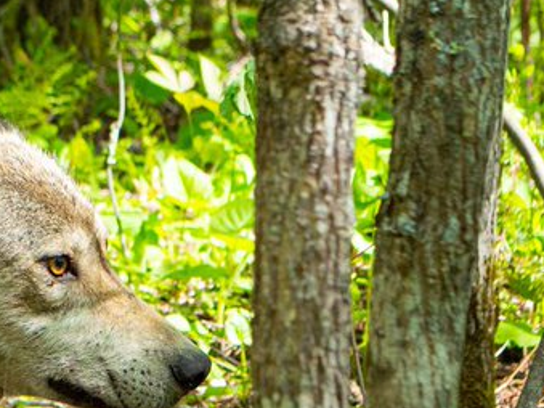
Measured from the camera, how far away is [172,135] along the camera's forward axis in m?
21.6

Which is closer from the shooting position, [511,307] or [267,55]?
[267,55]

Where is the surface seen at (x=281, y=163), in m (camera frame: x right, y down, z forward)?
(0.02, -0.07, 4.20)

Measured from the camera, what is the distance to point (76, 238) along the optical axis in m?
8.47

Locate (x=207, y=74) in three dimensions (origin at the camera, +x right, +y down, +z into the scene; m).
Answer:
(-0.39, -0.78, 15.09)

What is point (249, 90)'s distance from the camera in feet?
26.8

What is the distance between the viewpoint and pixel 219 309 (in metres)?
13.3

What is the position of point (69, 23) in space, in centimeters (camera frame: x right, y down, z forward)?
(-181, -162, 2217)

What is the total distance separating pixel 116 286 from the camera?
854cm

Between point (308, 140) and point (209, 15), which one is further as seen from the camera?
point (209, 15)

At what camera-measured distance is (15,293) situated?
26.7ft

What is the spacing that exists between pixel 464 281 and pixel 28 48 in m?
17.4

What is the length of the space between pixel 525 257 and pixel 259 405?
295 inches

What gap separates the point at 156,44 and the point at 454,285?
17.8m

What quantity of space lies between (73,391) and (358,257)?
2.14m

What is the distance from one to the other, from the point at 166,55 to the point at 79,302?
44.1ft

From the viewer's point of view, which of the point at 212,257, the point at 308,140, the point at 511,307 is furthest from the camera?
the point at 212,257

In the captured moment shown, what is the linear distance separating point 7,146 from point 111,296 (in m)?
0.76

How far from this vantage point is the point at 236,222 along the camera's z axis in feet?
42.0

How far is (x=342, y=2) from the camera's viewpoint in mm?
4163

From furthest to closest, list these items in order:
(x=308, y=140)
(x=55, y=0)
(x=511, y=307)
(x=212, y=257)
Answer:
(x=55, y=0), (x=212, y=257), (x=511, y=307), (x=308, y=140)

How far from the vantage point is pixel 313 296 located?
4.16 metres

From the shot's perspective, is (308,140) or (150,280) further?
(150,280)
